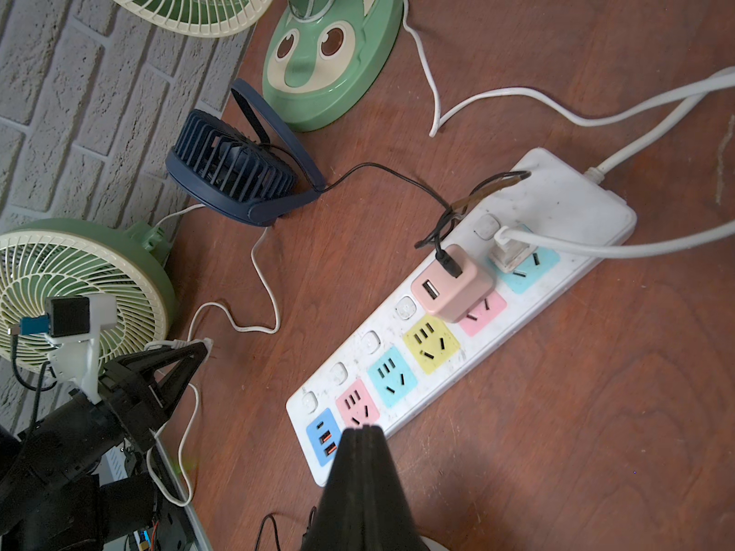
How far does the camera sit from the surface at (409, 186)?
29.8 cm
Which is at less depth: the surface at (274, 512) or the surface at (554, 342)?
The surface at (554, 342)
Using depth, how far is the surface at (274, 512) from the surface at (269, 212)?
30.1 cm
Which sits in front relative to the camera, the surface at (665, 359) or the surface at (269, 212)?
The surface at (665, 359)
